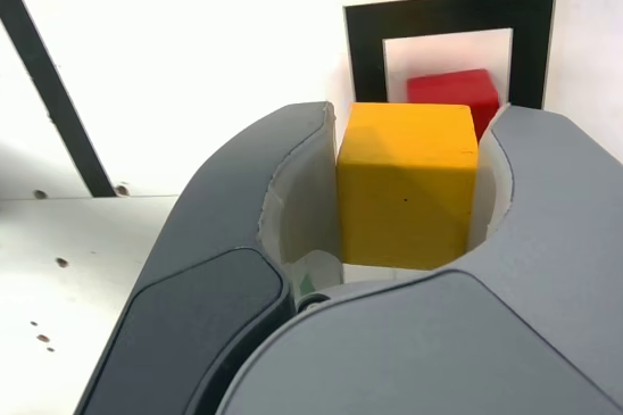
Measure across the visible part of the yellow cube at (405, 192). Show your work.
Actual size ≈ 5.2 cm
Edge pixels: (403, 266), (409, 103)
Size in pixels = √((409 - 403)² + (266 - 103)²) = 163 px
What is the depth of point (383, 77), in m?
0.23
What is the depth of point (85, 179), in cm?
29.6
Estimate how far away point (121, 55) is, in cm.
24.5
